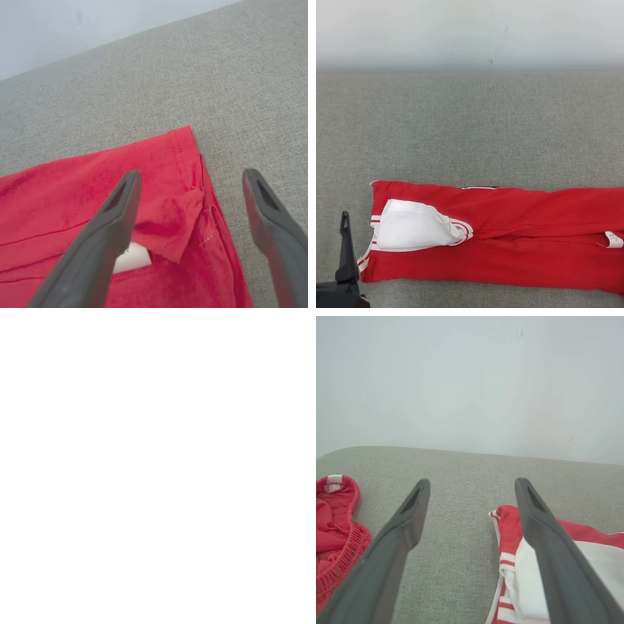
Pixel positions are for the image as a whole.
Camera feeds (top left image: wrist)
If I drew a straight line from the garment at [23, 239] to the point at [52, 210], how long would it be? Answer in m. Roughly 0.030 metres in a straight line.
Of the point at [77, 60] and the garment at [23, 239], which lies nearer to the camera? Should be the garment at [23, 239].
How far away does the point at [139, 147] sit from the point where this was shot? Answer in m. I'd estimate 0.218 metres.
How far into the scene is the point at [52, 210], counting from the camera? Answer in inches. I'd say 8.4 inches.
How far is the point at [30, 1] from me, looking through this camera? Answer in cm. 52.1 centimetres.
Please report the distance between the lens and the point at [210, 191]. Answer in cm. Around 17.9 centimetres.
